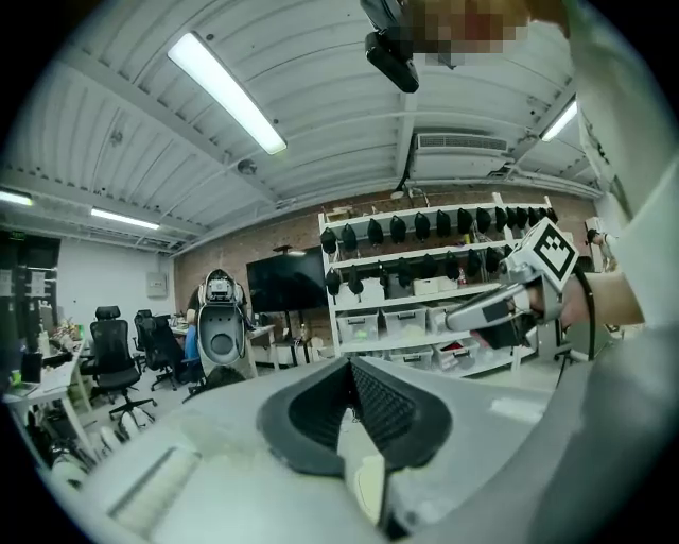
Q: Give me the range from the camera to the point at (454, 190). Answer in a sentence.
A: That's 6.1 ft.
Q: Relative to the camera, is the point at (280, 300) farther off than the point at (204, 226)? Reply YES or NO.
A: NO.
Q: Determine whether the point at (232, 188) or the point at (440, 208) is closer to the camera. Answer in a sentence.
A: The point at (440, 208) is closest.
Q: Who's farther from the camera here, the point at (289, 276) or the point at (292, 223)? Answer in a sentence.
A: The point at (292, 223) is deeper.
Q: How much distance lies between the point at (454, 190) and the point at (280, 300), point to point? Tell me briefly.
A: Approximately 9.1 ft.
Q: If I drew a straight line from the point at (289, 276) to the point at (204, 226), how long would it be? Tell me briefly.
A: ~9.0 ft
